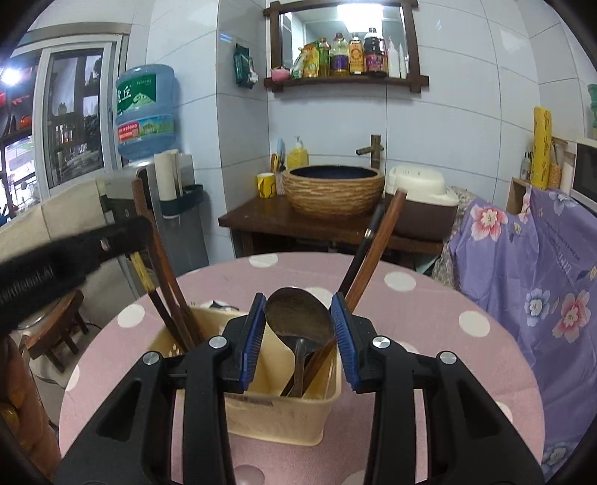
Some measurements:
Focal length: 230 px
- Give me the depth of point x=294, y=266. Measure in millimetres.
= 521
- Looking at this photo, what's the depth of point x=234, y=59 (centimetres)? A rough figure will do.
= 71
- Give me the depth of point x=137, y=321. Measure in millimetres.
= 347
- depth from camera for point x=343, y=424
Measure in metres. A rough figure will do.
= 0.20
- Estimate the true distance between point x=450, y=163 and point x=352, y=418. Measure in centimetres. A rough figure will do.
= 108
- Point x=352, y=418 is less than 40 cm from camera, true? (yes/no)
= Yes.
